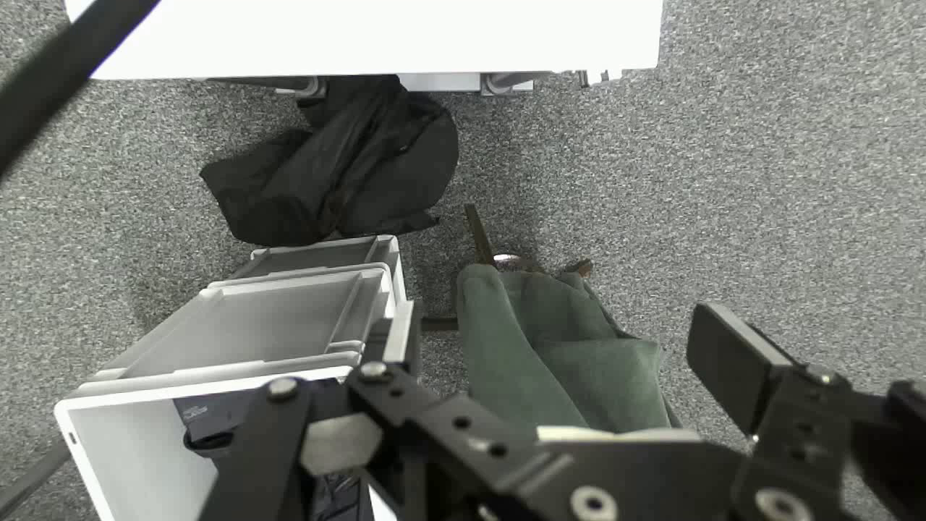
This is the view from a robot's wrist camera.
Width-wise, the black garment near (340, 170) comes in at 31.9 centimetres.
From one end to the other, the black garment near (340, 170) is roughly 63.5 centimetres.
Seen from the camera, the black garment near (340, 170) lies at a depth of 109.0 centimetres.
